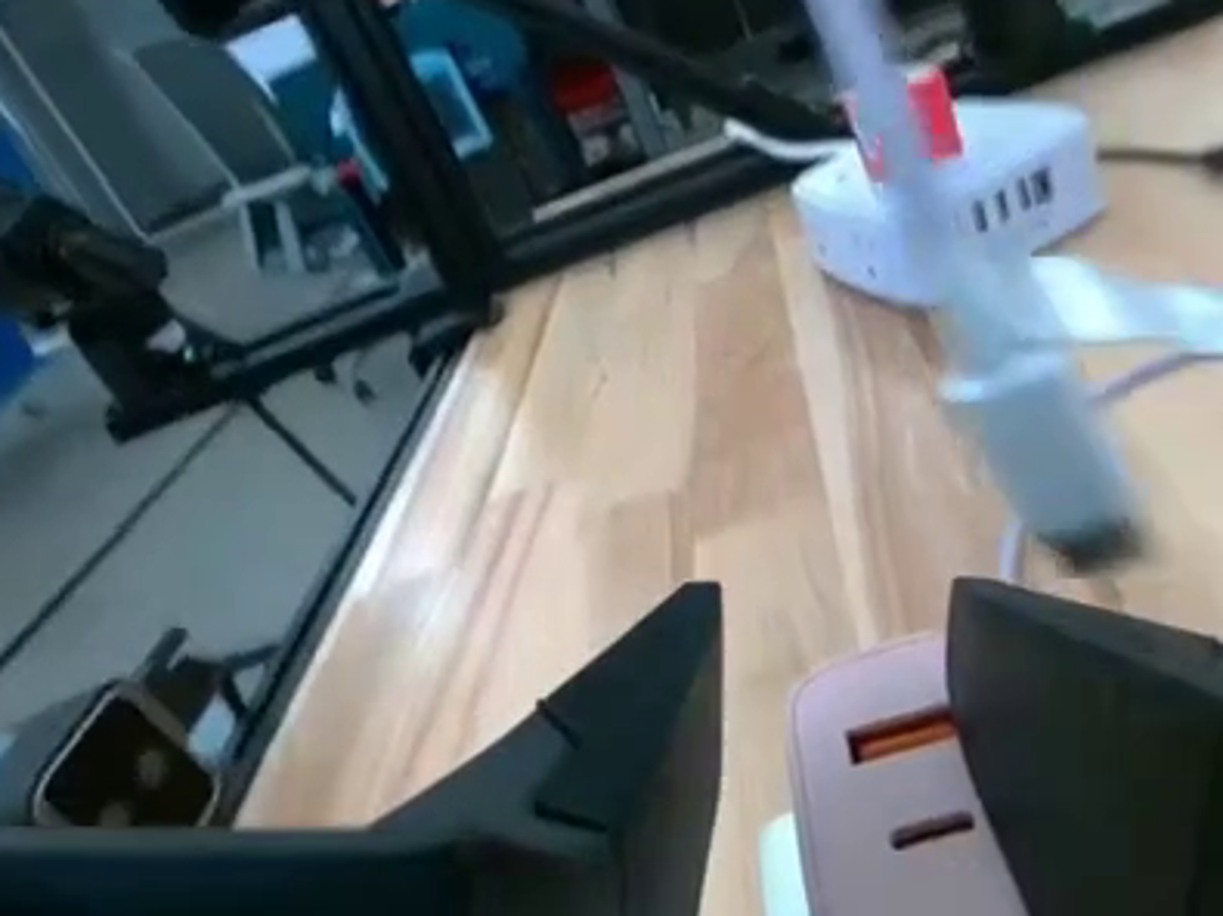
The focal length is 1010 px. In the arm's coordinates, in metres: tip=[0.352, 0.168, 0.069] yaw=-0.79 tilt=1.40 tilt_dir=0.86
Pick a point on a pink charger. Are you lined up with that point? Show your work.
Pink charger: at (918, 796)
Going straight down, the gripper lands at: (858, 683)
Error right in the picture ≈ 0.004 m
Error up in the picture ≈ -0.017 m
Picture right, in the arm's axes = (cos(yaw), sin(yaw)) = (cos(-0.79), sin(-0.79)) = (0.704, -0.710)
Picture up, in the arm's axes = (-sin(yaw), cos(yaw)) = (0.710, 0.704)
Move = error right × picture right + error up × picture up = 0.004 × (0.704, -0.710) + (-0.017) × (0.710, 0.704) = (-0.009, -0.015) m
Target = tip + move = (0.352, 0.168) + (-0.009, -0.015) = (0.343, 0.153) m
Length of the move = √((-0.009)² + (-0.015)²) = 0.017 m
Lined up (within 0.02 m)? 0.017 < 0.02, so yes
